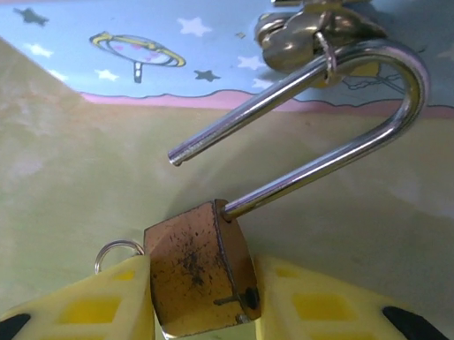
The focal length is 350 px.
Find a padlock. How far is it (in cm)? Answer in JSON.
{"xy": [197, 268], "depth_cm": 8.3}
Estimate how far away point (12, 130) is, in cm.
13.4
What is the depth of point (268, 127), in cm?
10.8
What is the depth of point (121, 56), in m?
0.09
